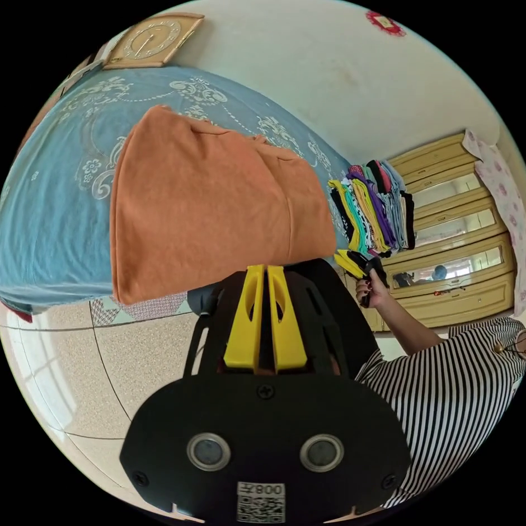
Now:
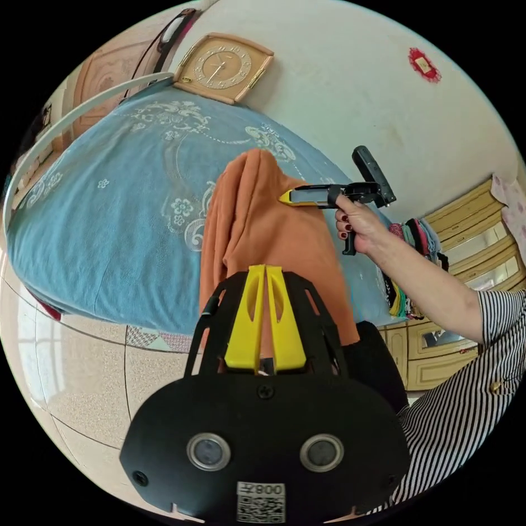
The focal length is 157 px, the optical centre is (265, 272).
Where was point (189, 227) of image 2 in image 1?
[96, 181]
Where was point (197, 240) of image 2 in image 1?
[102, 190]
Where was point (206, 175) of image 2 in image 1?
[117, 133]
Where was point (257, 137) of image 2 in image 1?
[182, 88]
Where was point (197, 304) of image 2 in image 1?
[101, 246]
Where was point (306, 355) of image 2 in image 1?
on the gripper
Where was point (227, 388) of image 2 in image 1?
on the gripper
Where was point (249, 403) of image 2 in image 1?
on the gripper
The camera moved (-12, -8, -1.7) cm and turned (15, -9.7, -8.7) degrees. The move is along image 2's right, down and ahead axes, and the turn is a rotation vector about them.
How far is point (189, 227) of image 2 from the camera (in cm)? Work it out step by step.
In image 1: (96, 181)
Lens distortion: too large to triangulate
Estimated depth ≈ 26.3 cm
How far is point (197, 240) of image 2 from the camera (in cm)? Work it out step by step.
In image 1: (102, 190)
Lens distortion: too large to triangulate
Estimated depth ≈ 26.5 cm
